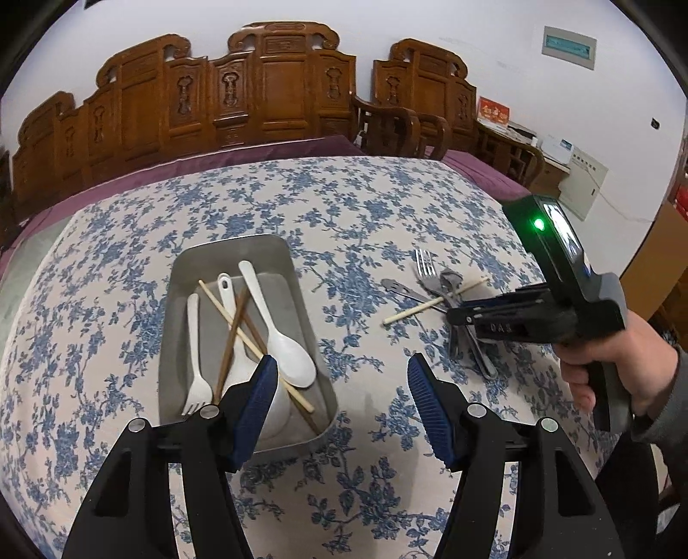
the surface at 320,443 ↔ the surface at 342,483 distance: 3.8 centimeters
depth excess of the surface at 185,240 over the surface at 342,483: 17.6 centimeters
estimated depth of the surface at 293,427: 19.0 centimeters
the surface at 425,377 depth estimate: 10.1 centimeters
